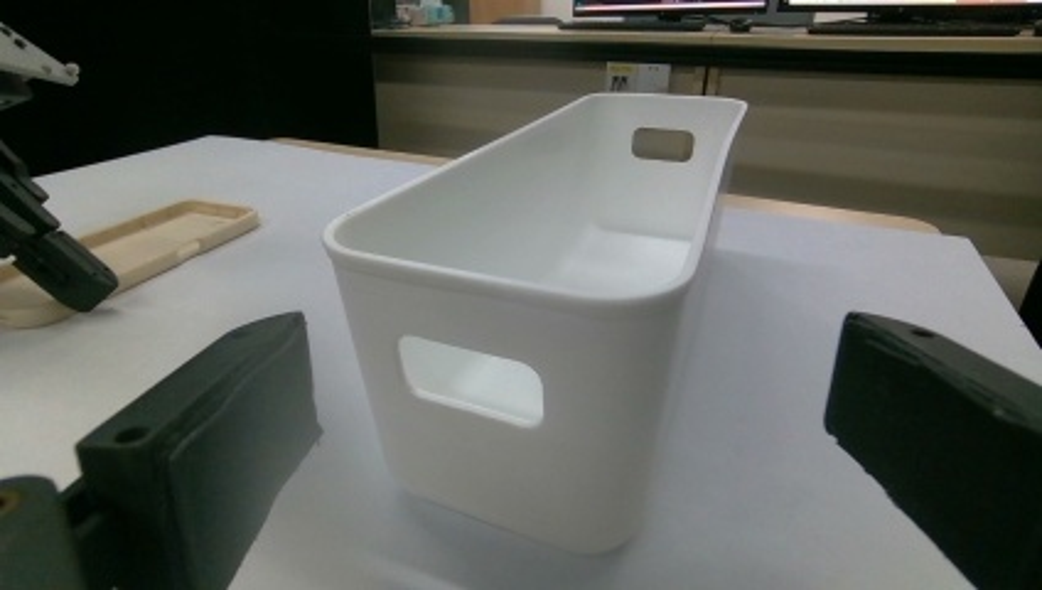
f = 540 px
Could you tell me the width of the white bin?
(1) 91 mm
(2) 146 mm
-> 1
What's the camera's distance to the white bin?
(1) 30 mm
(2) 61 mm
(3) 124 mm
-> 3
